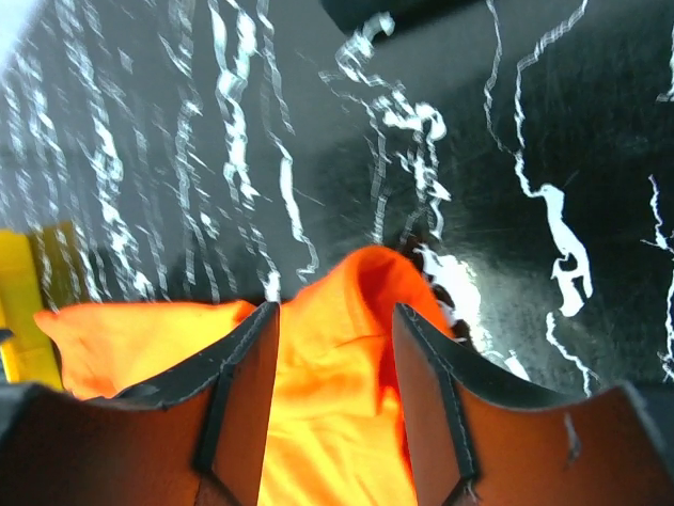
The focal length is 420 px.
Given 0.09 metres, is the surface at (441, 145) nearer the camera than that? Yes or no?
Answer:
no
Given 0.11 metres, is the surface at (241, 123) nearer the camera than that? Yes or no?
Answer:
no
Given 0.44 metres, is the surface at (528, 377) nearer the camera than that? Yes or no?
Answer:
yes
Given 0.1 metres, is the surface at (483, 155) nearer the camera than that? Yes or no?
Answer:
no
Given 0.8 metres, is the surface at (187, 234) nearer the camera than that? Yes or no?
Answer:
yes
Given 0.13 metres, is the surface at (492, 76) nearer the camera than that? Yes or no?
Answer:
no
